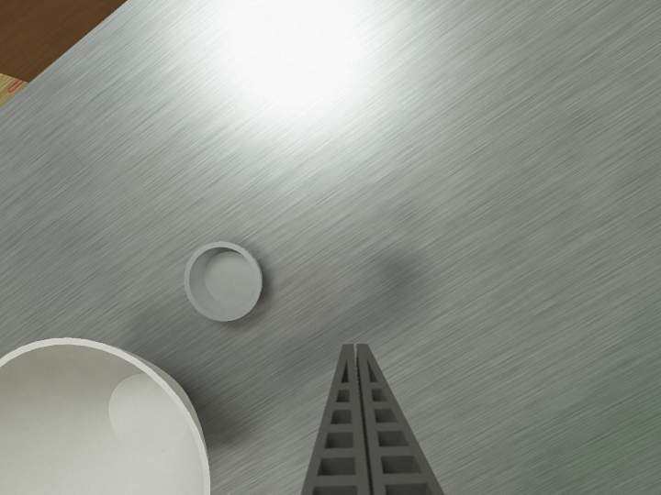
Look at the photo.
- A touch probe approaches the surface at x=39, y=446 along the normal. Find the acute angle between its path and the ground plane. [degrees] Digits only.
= 32
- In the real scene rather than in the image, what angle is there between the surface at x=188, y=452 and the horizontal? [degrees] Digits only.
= 57
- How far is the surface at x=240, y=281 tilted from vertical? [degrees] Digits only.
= 90
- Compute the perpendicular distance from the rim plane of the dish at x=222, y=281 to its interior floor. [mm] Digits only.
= 17
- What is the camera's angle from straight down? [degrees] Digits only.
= 10
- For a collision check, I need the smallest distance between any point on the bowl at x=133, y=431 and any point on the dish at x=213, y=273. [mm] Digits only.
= 48
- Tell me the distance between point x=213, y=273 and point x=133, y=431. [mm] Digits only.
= 151
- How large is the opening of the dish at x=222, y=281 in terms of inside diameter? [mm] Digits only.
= 52
